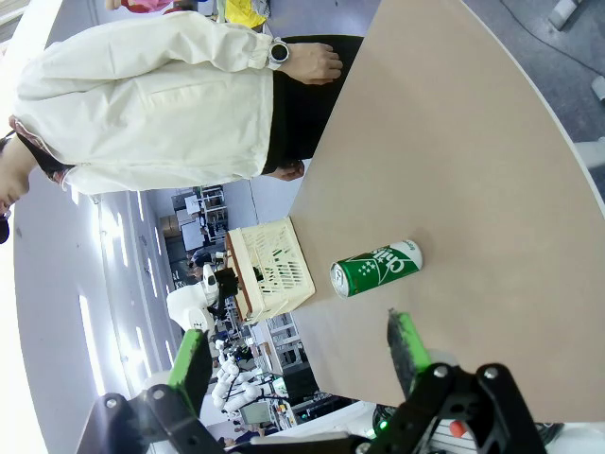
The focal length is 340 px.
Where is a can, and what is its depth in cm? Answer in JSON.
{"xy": [355, 274], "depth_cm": 45.0}
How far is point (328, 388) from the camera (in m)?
1.120
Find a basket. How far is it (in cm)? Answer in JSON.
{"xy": [267, 248], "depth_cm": 100.3}
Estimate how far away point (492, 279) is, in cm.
37.0
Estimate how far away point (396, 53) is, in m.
0.428
